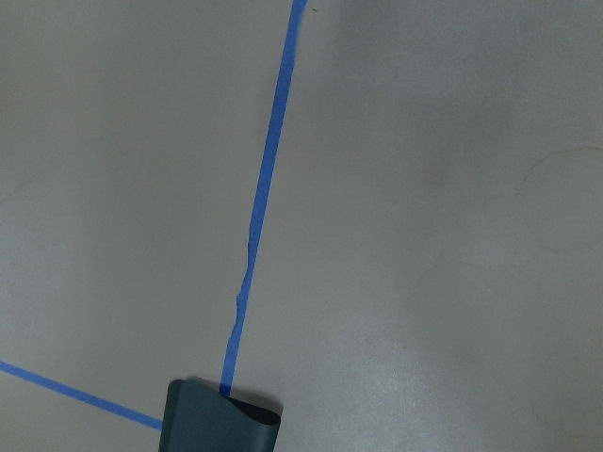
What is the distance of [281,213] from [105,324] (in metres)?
0.19

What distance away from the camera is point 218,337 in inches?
14.20

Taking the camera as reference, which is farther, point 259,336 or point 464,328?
point 259,336

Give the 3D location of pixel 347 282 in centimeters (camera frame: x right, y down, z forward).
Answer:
(3.4, 4.3, 32.6)

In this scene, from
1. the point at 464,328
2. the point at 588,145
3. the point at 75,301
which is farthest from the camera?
the point at 75,301

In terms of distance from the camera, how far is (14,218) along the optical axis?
1.279 ft

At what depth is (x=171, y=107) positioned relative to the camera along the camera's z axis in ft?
1.10

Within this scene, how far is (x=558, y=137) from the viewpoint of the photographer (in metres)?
0.28

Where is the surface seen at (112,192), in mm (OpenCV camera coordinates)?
(-157, -27, 361)

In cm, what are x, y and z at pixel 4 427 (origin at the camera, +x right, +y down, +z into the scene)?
(-30.3, 20.7, 43.9)

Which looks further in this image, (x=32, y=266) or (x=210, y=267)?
(x=32, y=266)

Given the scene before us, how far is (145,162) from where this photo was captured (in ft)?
1.14

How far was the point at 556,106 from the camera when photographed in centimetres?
27.3

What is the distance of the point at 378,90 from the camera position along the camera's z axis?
297 millimetres

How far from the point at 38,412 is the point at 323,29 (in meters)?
0.44

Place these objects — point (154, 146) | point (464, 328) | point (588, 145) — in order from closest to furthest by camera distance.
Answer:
point (588, 145) < point (464, 328) < point (154, 146)

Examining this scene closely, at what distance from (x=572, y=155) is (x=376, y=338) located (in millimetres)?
182

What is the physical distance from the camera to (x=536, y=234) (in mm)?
289

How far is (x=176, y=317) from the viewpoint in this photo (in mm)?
367

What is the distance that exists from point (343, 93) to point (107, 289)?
25.9cm

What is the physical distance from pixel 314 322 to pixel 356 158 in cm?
13.0

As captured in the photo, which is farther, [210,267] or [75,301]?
[75,301]

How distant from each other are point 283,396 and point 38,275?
0.25 meters
